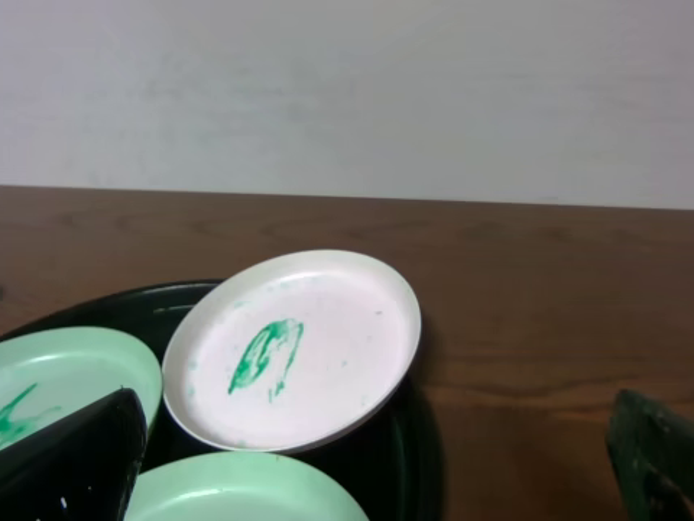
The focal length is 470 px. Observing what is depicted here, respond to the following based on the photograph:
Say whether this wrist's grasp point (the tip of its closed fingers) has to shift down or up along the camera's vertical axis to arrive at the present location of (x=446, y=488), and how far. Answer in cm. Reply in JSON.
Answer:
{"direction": "down", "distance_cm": 9.5}

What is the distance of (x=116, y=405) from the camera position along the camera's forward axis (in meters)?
0.089

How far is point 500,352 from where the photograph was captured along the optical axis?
35.6cm

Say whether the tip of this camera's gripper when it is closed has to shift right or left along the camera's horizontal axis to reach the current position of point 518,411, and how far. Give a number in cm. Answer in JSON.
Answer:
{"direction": "right", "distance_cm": 10.9}

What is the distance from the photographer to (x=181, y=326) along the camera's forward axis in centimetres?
35.1

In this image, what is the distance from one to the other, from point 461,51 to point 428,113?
77 mm

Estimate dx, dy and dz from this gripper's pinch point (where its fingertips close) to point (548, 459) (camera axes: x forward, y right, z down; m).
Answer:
(0.178, 0.116, 0.084)

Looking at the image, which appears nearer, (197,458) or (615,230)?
(197,458)

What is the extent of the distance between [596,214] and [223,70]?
488mm

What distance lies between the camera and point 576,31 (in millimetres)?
481

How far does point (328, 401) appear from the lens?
298 mm

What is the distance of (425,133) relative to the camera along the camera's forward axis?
1.864 feet

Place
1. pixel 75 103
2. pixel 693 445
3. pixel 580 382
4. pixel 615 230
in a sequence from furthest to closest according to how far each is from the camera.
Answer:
pixel 75 103 → pixel 615 230 → pixel 580 382 → pixel 693 445

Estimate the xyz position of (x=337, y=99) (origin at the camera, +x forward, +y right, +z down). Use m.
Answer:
(0.568, -0.011, -0.195)

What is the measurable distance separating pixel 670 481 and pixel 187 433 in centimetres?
26.5

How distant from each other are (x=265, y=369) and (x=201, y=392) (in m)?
0.044

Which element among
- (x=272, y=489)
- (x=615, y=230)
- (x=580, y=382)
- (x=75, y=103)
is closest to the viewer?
(x=272, y=489)

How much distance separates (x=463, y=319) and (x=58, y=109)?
2.049 feet

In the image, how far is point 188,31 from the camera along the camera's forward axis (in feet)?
1.857

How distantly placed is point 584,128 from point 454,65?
16.7 centimetres

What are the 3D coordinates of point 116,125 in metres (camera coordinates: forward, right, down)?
(0.657, -0.317, -0.186)

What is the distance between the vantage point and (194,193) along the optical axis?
27.01 inches

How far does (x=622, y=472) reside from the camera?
0.289 feet

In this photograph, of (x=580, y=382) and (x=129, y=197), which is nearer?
(x=580, y=382)

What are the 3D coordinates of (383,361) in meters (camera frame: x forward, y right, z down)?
(0.312, 0.025, 0.067)

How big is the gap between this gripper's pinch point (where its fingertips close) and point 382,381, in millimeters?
206

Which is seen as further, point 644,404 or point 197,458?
point 197,458
